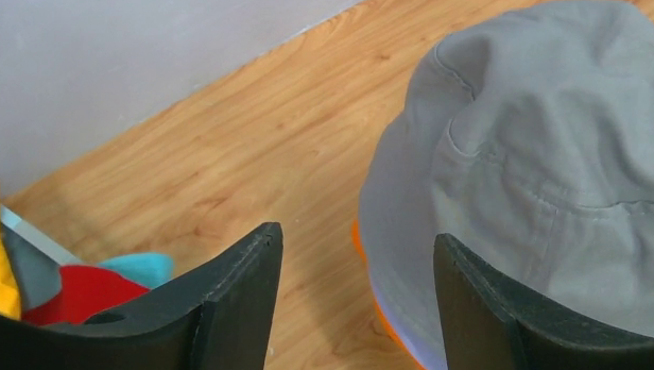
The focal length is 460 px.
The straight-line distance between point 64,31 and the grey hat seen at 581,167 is forty-one centimetres.
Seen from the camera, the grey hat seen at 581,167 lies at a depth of eighteen centimetres.
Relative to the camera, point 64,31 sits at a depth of forty centimetres.
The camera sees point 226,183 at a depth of forty-nine centimetres.
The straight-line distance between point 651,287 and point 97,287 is thirty-four centimetres.
